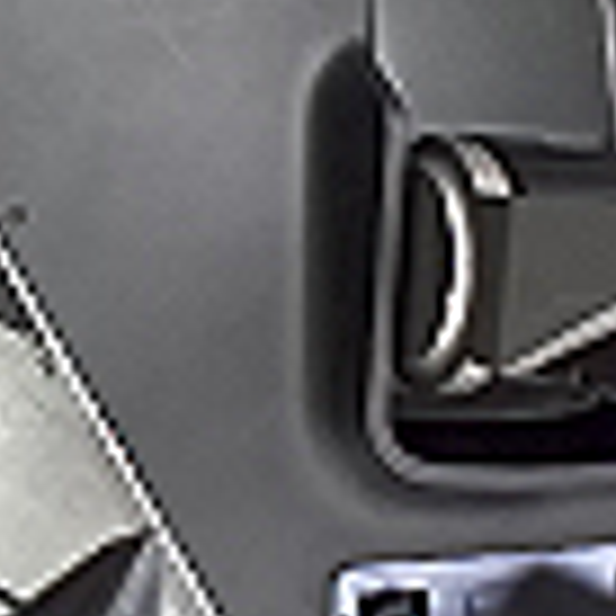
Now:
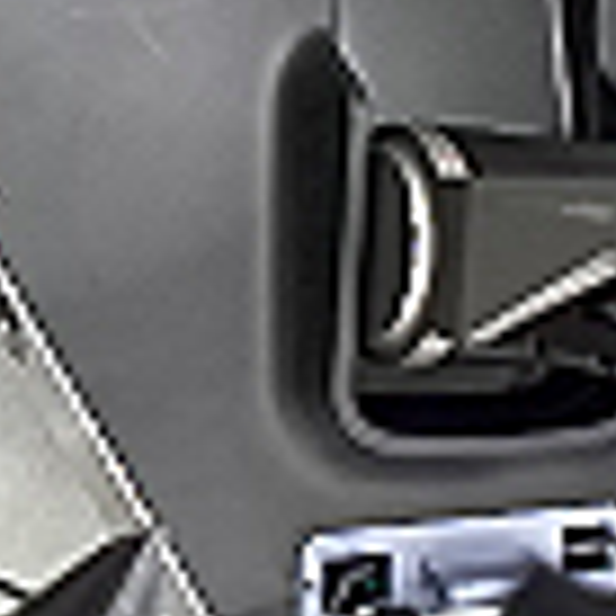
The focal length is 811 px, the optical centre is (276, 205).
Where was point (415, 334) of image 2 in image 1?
[451, 361]
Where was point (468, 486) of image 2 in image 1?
[514, 519]
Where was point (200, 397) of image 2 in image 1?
[230, 422]
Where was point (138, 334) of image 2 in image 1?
[165, 356]
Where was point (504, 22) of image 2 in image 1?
[554, 28]
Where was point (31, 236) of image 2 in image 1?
[58, 256]
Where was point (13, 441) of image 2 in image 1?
[53, 456]
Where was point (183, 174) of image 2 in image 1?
[212, 190]
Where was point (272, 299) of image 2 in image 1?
[305, 320]
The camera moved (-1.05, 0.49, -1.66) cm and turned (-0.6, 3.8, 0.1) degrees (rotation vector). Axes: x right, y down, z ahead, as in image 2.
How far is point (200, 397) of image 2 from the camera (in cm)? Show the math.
Same point in image 1: (230, 422)
Lens distortion: small
Without the rotation = (230, 422) rotated by (0.6, -3.8, -0.1) degrees = (176, 414)
Shift in x = 176 - 200 = -24 px
Pixels from centre = 176 - 276 = -100 px
Depth = (focal length × move right - pixels from centre × move ahead) / shift = (811 × (-1.05) - (-100) × (-1.66)) / (-24) = (-851.55 - 166) / (-24) = -1017.55 / (-24) = 42.4 cm
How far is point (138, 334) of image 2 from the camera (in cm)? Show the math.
Same point in image 1: (165, 356)
Lens distortion: small
Without the rotation = (165, 356) rotated by (0.6, -3.8, -0.1) degrees = (110, 349)
Shift in x = 110 - 138 = -28 px
Pixels from centre = 110 - 276 = -166 px
Depth = (focal length × move right - pixels from centre × move ahead) / shift = (811 × (-1.05) - (-166) × (-1.66)) / (-28) = (-851.55 - 275.56) / (-28) = -1127.11 / (-28) = 40.3 cm
